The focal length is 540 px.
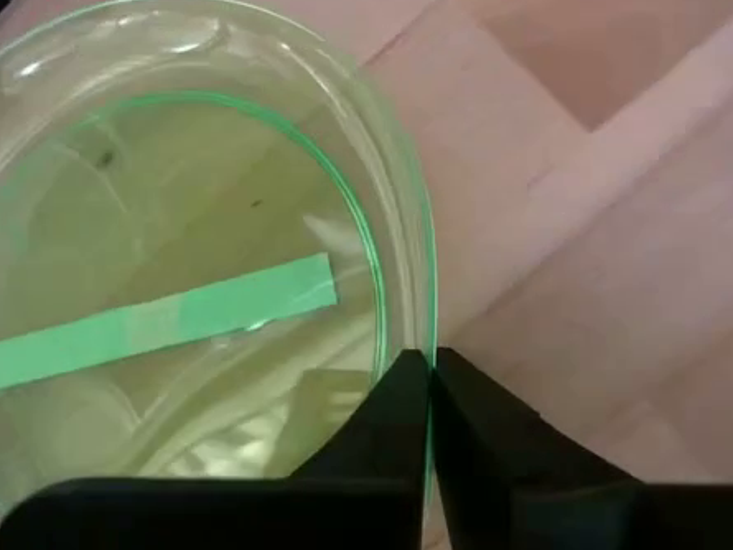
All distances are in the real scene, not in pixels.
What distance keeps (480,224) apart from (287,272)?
47mm

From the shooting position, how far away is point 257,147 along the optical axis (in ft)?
0.45

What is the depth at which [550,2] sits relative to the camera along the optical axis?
0.12m

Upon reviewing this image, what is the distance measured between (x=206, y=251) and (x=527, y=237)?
0.08 metres

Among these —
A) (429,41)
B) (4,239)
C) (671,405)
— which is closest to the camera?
(671,405)

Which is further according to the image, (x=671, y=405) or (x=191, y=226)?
(x=191, y=226)

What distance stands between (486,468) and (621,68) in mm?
92

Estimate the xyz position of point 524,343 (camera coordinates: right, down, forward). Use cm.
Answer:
(3.4, 1.5, 11.3)

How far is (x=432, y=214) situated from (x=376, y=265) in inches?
0.69

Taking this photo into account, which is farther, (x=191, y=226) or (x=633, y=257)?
(x=191, y=226)

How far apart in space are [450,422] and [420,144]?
6.8 centimetres

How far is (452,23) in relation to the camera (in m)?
0.12

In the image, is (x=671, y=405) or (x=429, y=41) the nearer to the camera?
(x=671, y=405)

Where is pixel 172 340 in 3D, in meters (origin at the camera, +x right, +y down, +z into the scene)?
(-0.050, 0.017, 0.137)

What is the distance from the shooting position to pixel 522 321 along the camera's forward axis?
0.373ft

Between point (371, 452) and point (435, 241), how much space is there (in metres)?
0.07

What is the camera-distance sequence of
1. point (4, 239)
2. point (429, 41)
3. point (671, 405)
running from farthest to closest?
point (4, 239)
point (429, 41)
point (671, 405)

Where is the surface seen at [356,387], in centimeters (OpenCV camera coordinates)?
(-0.2, 2.6, 12.2)

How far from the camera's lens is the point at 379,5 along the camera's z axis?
0.13 meters

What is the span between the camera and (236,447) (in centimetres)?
12.9

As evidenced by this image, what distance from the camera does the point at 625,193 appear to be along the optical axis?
11.0 cm

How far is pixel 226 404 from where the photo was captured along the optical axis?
0.13m

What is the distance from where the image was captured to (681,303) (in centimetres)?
10.5
